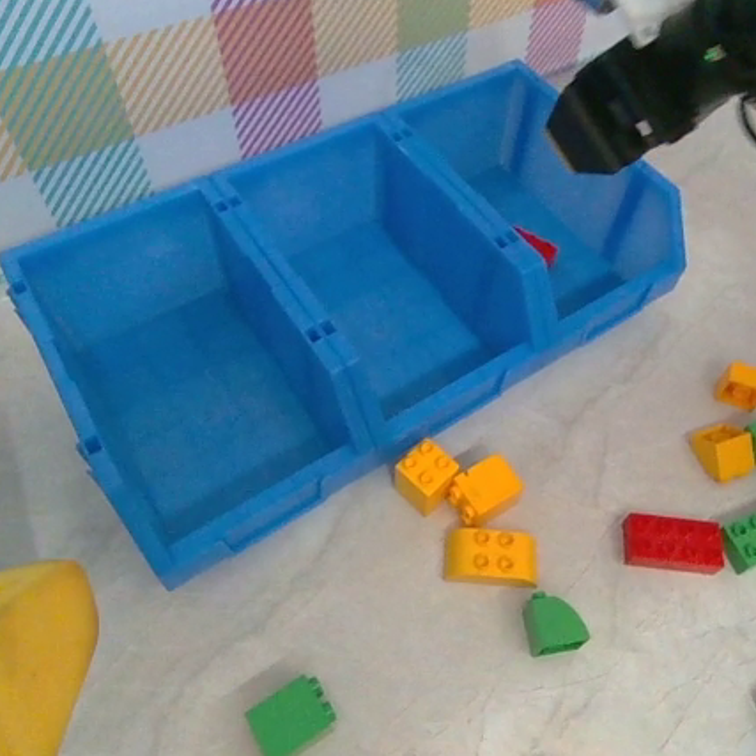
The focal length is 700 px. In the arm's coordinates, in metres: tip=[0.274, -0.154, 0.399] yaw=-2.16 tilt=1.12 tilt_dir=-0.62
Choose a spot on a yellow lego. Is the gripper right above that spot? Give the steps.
Yellow lego: pixel (486, 556)
Spot straight below the gripper: below the image
Error right in the image ≈ 0.058 m
Error up in the image ≈ 0.138 m
Image right, in the arm's axes = (cos(yaw), sin(yaw)) = (cos(-2.16), sin(-2.16)) = (-0.556, -0.831)
Image up, in the arm's axes = (-sin(yaw), cos(yaw)) = (0.831, -0.556)
Move = error right · image right + error up · image up = 0.058 · (-0.556, -0.831) + 0.138 · (0.831, -0.556) = (0.082, -0.125) m
Goal = tip + move = (0.274, -0.154) + (0.082, -0.125) = (0.356, -0.279) m
Distance to move = √(0.082² + (-0.125)²) = 0.149 m
Lined up (within 0.02 m)? 0.149 ≥ 0.02, so no
